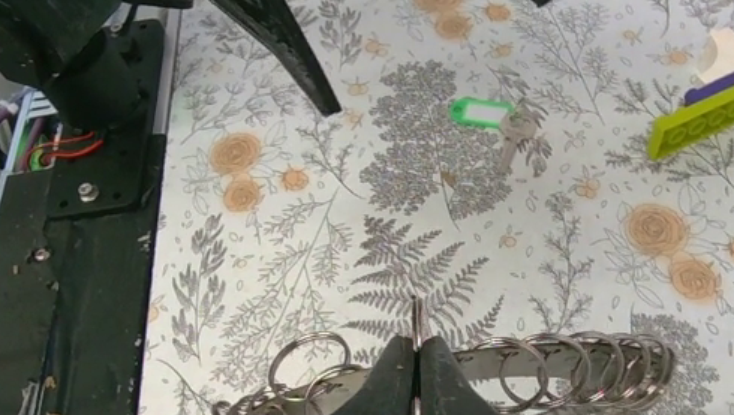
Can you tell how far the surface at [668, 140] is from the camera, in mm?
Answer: It's about 420 millimetres away.
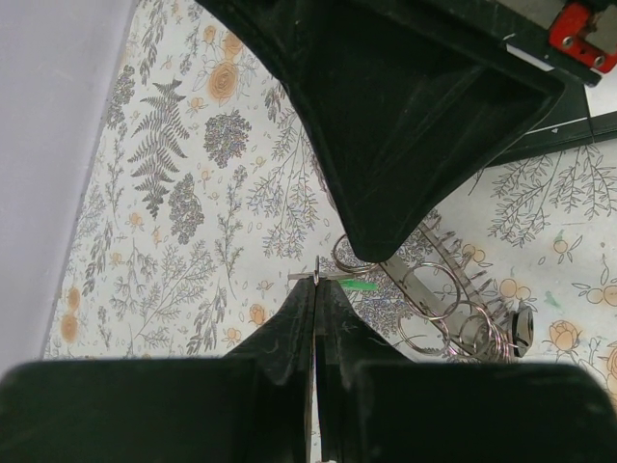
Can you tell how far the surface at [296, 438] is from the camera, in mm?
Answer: It's about 58 millimetres away.
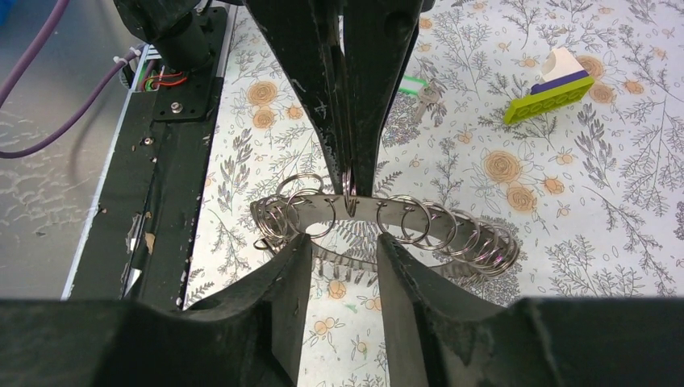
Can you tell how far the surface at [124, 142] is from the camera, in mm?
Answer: It's about 430 millimetres away.
